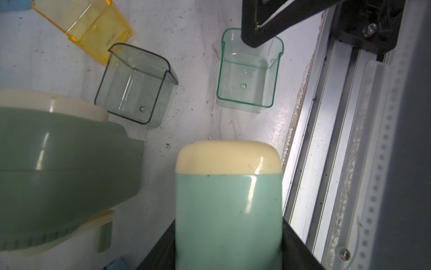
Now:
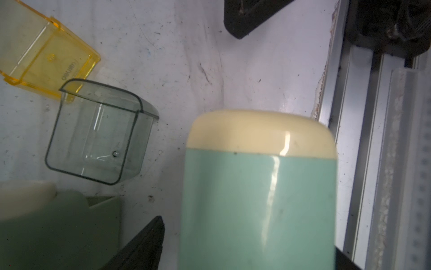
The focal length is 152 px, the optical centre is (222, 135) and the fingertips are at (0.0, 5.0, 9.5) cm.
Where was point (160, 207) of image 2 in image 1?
[174, 153]
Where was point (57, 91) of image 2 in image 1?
[100, 55]
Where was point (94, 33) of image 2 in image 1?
[129, 12]
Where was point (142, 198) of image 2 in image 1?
[161, 145]
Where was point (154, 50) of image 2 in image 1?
[177, 30]
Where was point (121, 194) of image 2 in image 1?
[144, 141]
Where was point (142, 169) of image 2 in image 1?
[162, 123]
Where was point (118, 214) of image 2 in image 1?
[143, 153]
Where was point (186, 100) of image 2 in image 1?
[200, 72]
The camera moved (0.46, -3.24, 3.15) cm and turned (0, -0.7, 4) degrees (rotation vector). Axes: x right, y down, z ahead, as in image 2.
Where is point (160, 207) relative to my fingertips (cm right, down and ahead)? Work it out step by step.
Same point in image 1: (174, 153)
Lens distortion: small
Without the rotation = (174, 153) rotated by (0, 0.7, -4) degrees = (177, 156)
Disparity in y = 156 - 207 = -51 px
Pixels from centre = 156 - 135 = 21 px
Depth = (focal length × move down - pixels from centre × move ahead) / disparity = (152 × (-3.24) - 21 × 3.15) / (-51) = (-492.48 - 66.15) / (-51) = -558.63 / (-51) = 11.0 cm
Right of the camera ≈ -4.5 cm
Down from the camera ≈ 4.8 cm
From the fingertips = (right, down, depth) - fingertips = (-4.5, 4.8, 11.0) - (0.0, 5.0, 9.5) = (-4.5, -0.2, 1.5) cm
Between the fingers? maybe
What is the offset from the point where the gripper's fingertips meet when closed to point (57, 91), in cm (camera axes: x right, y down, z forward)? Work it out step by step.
Same point in image 1: (100, 55)
Lens distortion: small
Without the rotation = (100, 55) rotated by (0, 0.7, -4) degrees = (98, 64)
Disparity in x = 98 - 57 = 41 px
Pixels from centre = 98 - 222 = -124 px
Depth = (focal length × move right - pixels from centre × move ahead) / disparity = (152 × 0.46 - (-124) × 3.15) / 41 = (69.92 - (-390.6)) / 41 = 460.52 / 41 = 11.2 cm
Right of the camera ≈ -12.3 cm
Down from the camera ≈ -3.0 cm
From the fingertips = (right, down, depth) - fingertips = (-12.3, -3.0, 11.2) - (0.0, 5.0, 9.5) = (-12.3, -8.0, 1.7) cm
Between the fingers? no
